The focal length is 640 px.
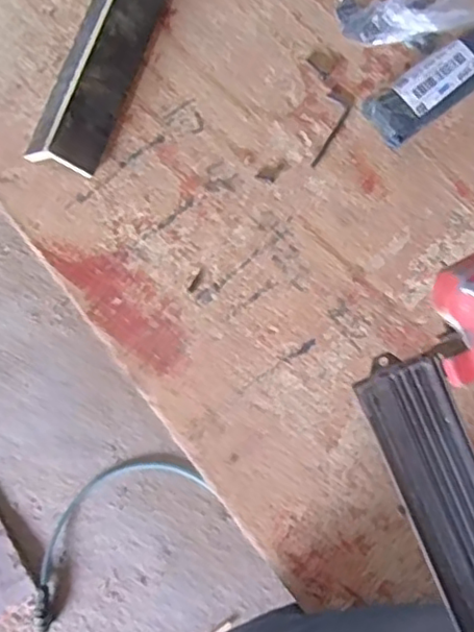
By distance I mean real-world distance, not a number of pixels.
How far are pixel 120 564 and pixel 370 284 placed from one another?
2.759ft

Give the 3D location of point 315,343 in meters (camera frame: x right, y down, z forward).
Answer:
(0.070, 0.024, 0.564)

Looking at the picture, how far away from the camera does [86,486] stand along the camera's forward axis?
48.08 inches

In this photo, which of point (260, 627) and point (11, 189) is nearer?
point (260, 627)

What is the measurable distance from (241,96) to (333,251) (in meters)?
0.18

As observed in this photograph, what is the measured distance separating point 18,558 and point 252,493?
0.83m

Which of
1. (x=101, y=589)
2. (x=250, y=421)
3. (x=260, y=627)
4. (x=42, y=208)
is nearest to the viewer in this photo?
(x=260, y=627)

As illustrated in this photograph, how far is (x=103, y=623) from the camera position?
1167mm

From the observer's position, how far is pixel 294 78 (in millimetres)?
623

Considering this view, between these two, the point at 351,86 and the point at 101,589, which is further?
the point at 101,589

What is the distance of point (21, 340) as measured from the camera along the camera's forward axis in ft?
4.31

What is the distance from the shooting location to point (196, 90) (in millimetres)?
636

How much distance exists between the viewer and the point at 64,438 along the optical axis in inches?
49.12

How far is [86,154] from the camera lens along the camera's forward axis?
0.62 meters

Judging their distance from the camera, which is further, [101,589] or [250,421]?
[101,589]

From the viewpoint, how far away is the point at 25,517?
4.048 feet

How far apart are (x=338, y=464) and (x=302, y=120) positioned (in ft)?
1.06

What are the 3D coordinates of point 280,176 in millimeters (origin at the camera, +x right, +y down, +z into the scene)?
(42, -132, 603)

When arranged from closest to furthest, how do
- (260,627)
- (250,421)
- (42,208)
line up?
(260,627) → (250,421) → (42,208)

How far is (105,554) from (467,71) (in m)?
1.01

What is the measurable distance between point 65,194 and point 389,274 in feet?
1.05

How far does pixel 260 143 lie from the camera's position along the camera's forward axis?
2.011 ft

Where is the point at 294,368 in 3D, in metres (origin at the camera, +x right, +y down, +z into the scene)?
(0.051, 0.046, 0.563)
